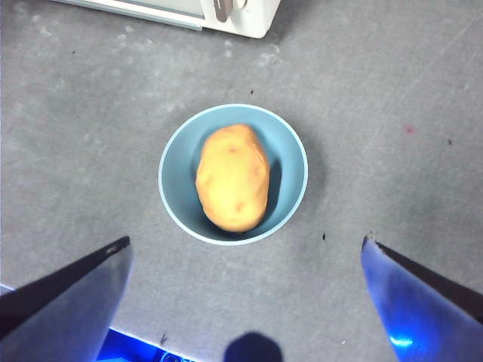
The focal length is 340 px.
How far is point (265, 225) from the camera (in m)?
0.295
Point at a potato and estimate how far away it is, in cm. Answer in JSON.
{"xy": [234, 167], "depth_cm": 27.6}
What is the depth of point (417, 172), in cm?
31.1
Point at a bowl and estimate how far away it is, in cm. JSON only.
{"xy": [281, 141], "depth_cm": 30.4}
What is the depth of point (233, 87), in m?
0.360
